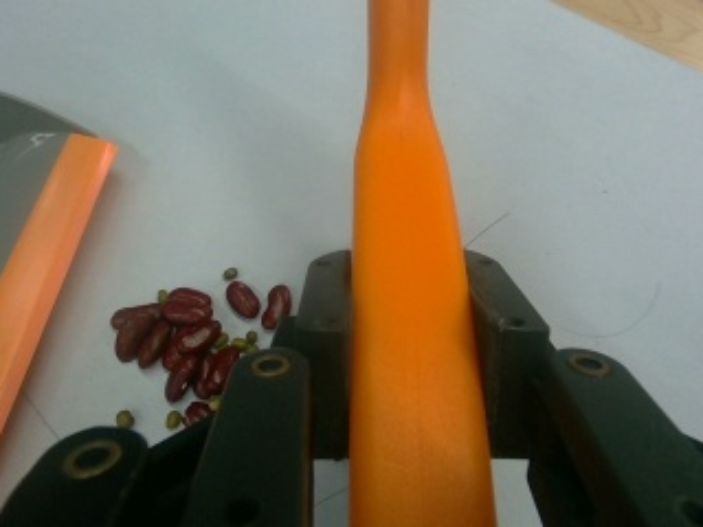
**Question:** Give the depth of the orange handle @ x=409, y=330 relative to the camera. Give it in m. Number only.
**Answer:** 0.084

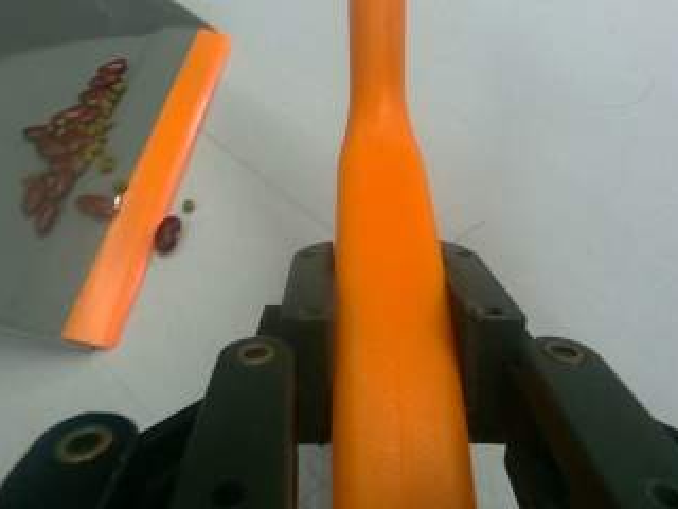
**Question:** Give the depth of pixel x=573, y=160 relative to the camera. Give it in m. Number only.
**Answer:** 0.202

